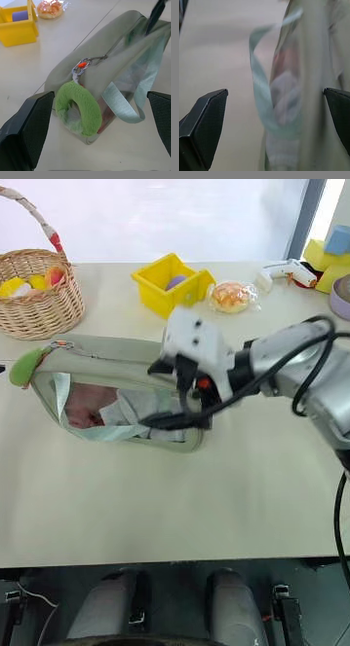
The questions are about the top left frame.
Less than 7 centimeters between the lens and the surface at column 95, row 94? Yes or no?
No.
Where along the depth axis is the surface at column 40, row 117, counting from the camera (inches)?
~3.0 inches.
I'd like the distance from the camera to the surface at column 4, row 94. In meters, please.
~0.340 meters.
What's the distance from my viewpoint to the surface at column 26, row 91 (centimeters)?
~34.2 centimeters.
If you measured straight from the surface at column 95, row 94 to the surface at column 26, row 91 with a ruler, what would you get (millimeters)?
~241 millimeters.
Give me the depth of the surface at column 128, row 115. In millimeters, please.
~179 millimeters.
